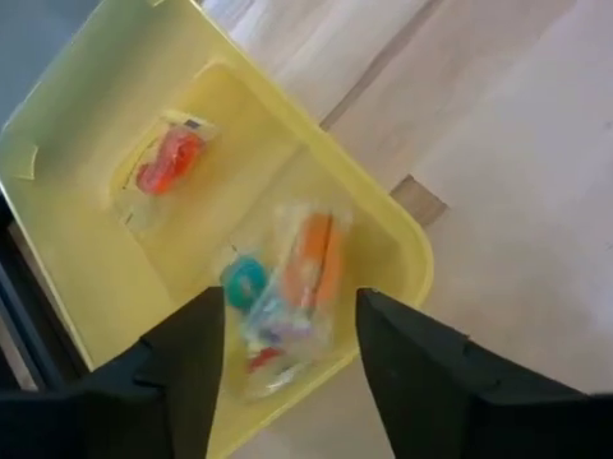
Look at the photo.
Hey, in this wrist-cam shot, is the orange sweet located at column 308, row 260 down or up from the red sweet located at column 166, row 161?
down
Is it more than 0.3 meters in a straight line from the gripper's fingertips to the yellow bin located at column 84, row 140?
Nope
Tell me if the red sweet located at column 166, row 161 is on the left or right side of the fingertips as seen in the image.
left
